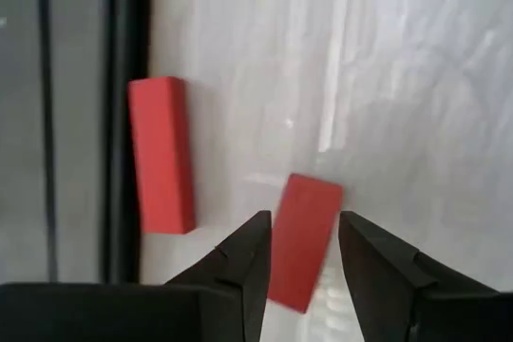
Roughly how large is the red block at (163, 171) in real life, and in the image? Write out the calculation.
True size ≈ 8.7 cm
Opposite edges: (155, 77), (169, 233)
Size in pixels = √((169 − 155)² + (233 − 77)²) = 157 px
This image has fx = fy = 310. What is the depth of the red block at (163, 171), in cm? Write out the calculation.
Depth = focal length × true size / size in pixels = 310 × 8.7 / 157 = 17.2 cm
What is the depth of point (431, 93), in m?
0.139
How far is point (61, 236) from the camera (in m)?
0.228
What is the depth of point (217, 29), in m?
0.168
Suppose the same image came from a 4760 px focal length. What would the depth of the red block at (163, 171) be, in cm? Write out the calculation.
Depth = focal length × true size / size in pixels = 4760 × 8.7 / 157 = 263.8 cm
